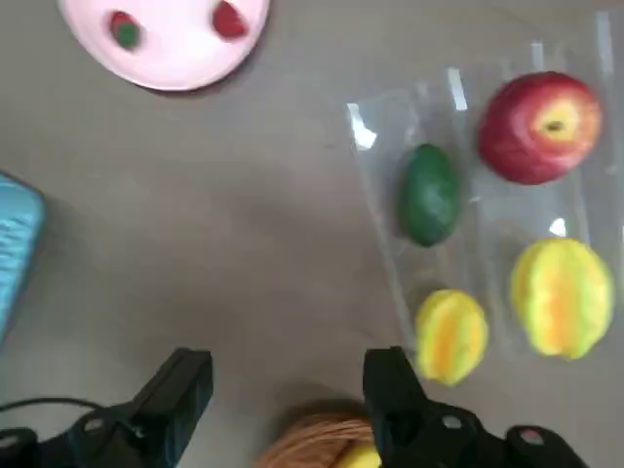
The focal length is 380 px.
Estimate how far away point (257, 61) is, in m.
0.394
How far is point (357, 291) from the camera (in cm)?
45.6
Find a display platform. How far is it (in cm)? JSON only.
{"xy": [468, 245], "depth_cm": 44.2}
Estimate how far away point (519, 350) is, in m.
0.476
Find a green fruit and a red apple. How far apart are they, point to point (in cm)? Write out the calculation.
Green fruit: pixel (430, 193), depth ≈ 34.4 cm
Red apple: pixel (536, 127), depth ≈ 25.7 cm
Difference across the image ≈ 5.9 cm
Depth difference = 34.4 − 25.7 = 8.7 cm
Straight-line distance = √(difference across the image² + depth difference²) = √(5.9² + 8.7²) = 10.5 cm
